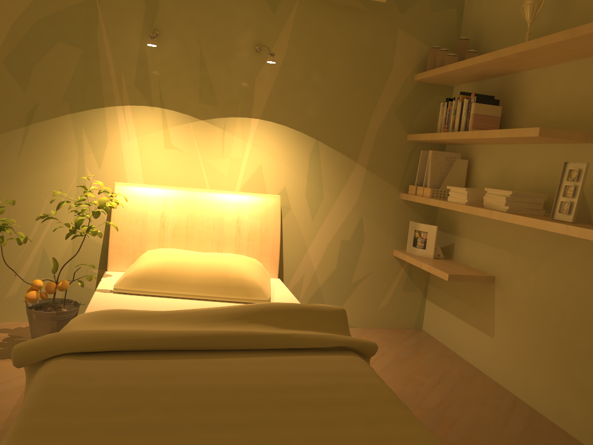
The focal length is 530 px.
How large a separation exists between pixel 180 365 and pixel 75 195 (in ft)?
5.99

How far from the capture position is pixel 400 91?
355 centimetres

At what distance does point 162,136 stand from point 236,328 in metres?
1.55

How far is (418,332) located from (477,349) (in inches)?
24.5

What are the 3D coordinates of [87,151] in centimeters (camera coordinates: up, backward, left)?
(43, -314, 125)

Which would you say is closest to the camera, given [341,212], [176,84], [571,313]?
[571,313]

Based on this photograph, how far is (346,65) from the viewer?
3439 mm

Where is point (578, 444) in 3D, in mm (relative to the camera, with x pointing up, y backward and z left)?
(-987, -2343, -1252)

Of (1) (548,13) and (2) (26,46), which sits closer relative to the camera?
(1) (548,13)

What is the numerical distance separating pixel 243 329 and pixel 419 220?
1.96 metres

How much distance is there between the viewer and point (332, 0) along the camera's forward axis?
336 cm

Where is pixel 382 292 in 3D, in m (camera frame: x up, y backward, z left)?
(-0.50, -3.72, -0.61)

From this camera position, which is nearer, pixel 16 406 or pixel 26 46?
pixel 16 406

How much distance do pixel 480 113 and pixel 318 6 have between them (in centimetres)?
123

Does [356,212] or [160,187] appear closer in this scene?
[160,187]

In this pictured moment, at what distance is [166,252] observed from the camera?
289cm

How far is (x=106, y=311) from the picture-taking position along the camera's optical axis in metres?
2.11

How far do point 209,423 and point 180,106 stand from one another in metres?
2.28

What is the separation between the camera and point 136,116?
3177mm

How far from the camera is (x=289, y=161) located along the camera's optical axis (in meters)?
3.44

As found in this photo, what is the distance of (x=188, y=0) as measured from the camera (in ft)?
10.4

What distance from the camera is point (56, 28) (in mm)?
3012

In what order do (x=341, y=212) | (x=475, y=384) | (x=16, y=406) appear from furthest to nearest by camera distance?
1. (x=341, y=212)
2. (x=475, y=384)
3. (x=16, y=406)
